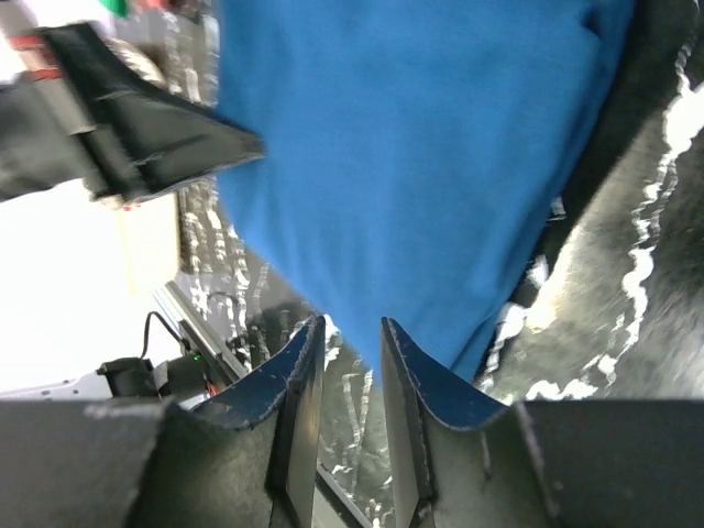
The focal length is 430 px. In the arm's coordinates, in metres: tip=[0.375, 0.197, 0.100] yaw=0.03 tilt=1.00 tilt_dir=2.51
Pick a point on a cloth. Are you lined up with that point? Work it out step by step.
Cloth: at (407, 154)
Spot straight below the gripper: (473, 279)
Gap right in the image: about -0.039 m
Gap up in the image: about 0.051 m
Image right, in the arm's axes = (cos(yaw), sin(yaw)) = (cos(0.03), sin(0.03)) = (1.000, 0.030)
Image up, in the arm's axes = (-sin(yaw), cos(yaw)) = (-0.030, 1.000)
Move = gap right * image right + gap up * image up = -0.039 * (1.000, 0.030) + 0.051 * (-0.030, 1.000) = (-0.041, 0.050) m
New position = tip + move = (0.375, 0.197) + (-0.041, 0.050) = (0.334, 0.247) m
Length of the move = sqrt((-0.041)^2 + 0.050^2) = 0.065 m
Lined up (within 0.02 m)? 0.065 >= 0.02, so no
